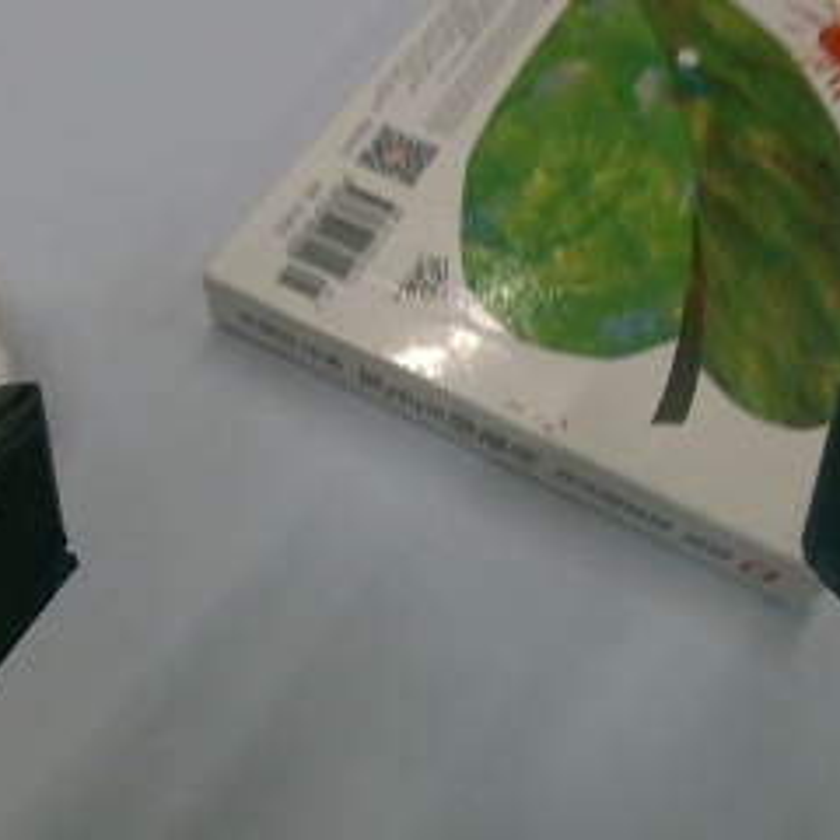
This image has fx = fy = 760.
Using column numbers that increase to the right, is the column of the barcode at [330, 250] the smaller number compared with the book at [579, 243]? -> Yes.
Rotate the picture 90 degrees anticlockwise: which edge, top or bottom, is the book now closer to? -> Top.
